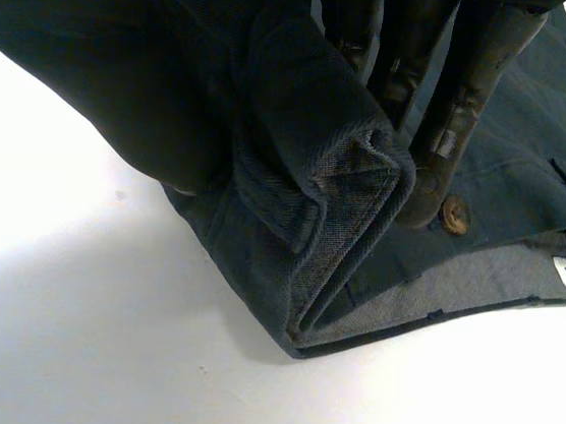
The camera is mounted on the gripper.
Guess how far the spot at pixel column 75, row 414 is from the lens. No need to be exact. Reply in plain English. -> Depth: 0.12 meters.
From the camera, how far is the table at column 122, row 362? No need to be exact. Reply in plain English. -> Estimated at 0.13 meters.
What's the range from the camera to the spot at pixel column 174, row 361? No need to be exact. Reply in plain English. -> 0.13 meters from the camera.
What depth would a depth sensor at the camera report for the spot at pixel column 37, row 291? No need to be exact. Reply in plain English. -> The spot at pixel column 37, row 291 sits about 0.13 meters away.
